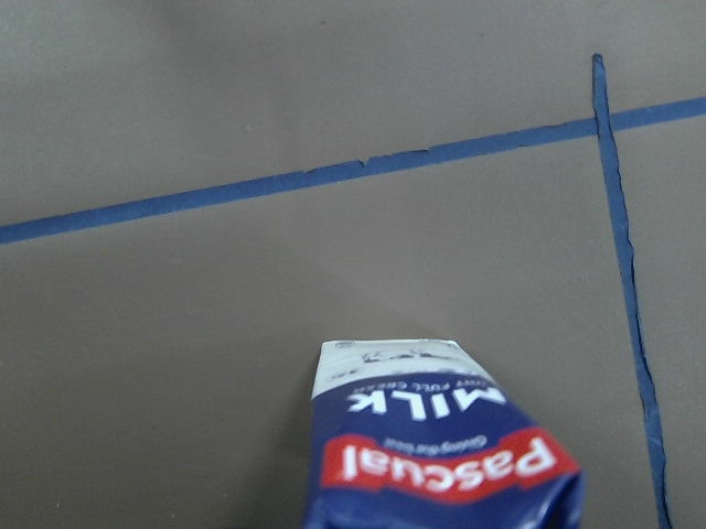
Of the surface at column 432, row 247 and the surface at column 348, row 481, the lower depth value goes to the surface at column 348, row 481.
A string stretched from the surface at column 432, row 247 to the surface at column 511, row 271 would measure 0.045 m.
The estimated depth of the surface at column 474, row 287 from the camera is 0.285 m.
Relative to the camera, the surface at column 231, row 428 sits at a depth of 0.288 m.
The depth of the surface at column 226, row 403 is 0.288 m.
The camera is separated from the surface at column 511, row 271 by 0.285 m.
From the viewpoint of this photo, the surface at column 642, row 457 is 0.288 m away.
